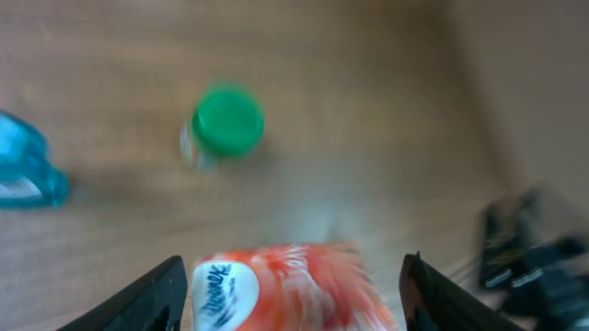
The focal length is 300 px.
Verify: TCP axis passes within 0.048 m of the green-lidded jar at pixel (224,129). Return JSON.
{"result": false}
